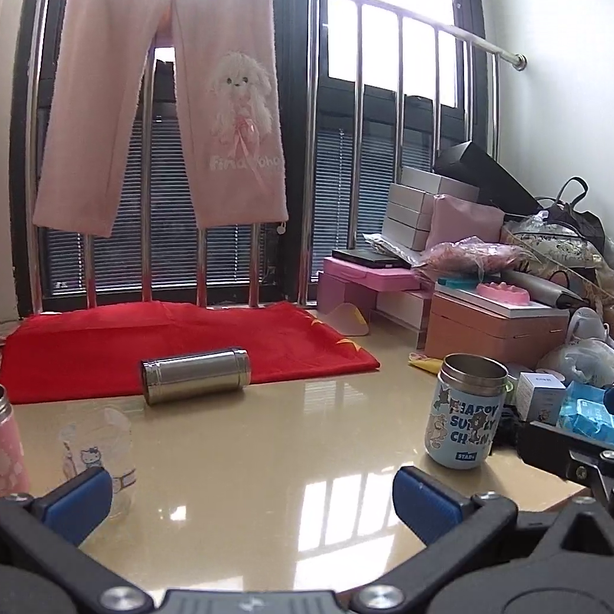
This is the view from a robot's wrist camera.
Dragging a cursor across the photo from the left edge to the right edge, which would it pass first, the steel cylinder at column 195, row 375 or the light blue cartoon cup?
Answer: the steel cylinder
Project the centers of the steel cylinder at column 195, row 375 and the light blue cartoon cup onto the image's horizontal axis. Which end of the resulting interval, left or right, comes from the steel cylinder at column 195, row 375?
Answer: left
